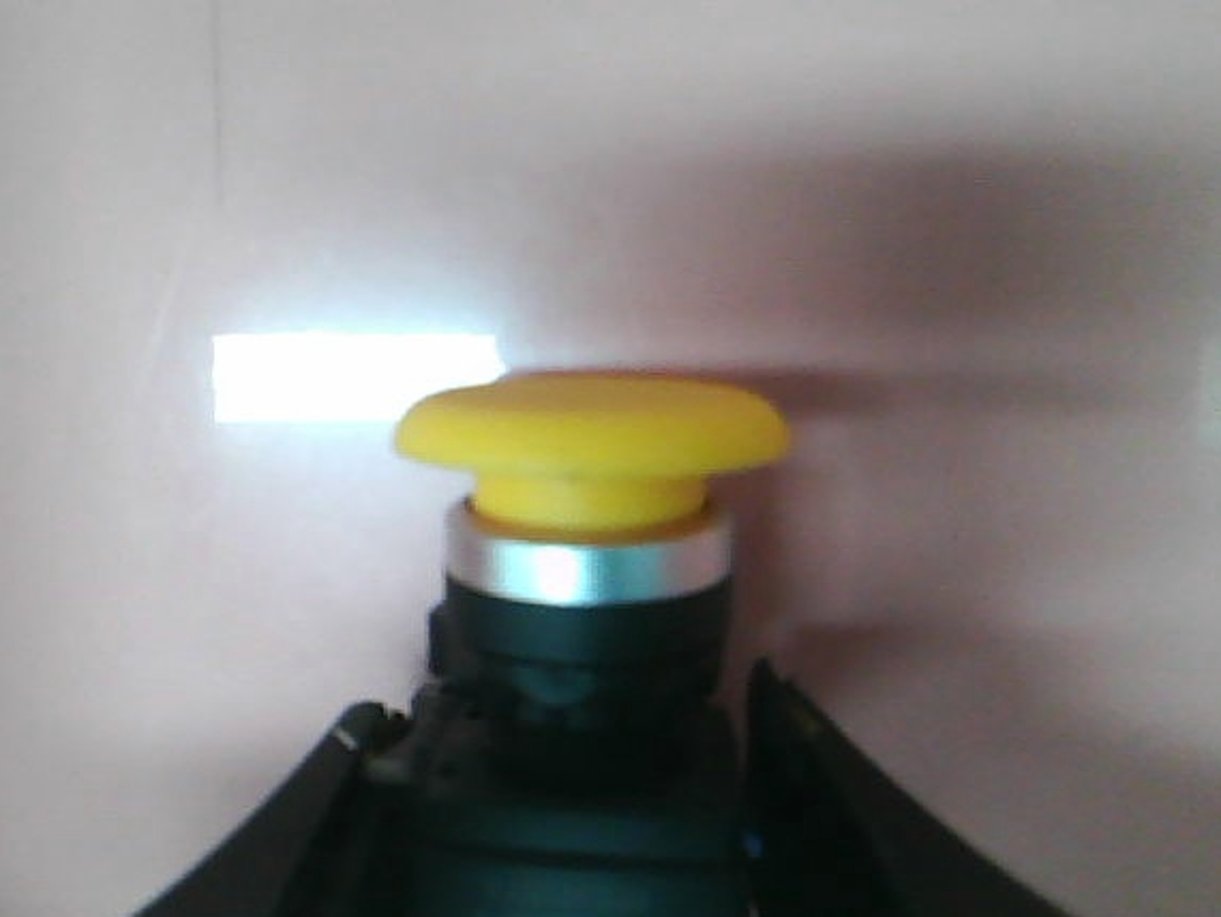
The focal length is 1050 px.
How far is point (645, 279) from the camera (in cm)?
12.9
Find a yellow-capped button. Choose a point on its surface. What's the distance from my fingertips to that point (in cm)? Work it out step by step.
Where the fingertips would meet: pixel (583, 779), depth ≈ 11.7 cm
Yellow-capped button: pixel (575, 455), depth ≈ 8.9 cm
Ahead = object depth - fingertip depth = 8.9 - 11.7 = -2.8 cm
Right of the fingertips ≈ -0.1 cm
Down from the fingertips ≈ -3.5 cm
Total distance = √(ahead² + right² + down²) = √((-2.8)² + (-0.1)² + (-3.5)²) = 4.5 cm
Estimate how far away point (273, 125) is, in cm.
13.0
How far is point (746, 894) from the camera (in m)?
0.09
